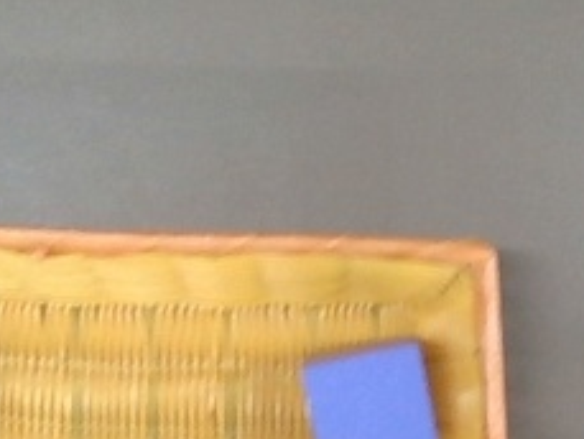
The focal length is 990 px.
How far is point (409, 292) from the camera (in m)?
0.54
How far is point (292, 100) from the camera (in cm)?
55.6
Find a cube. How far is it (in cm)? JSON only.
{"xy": [368, 396], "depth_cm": 50.1}
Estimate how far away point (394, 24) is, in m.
0.56
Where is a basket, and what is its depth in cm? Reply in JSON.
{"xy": [126, 417], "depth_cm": 55.8}
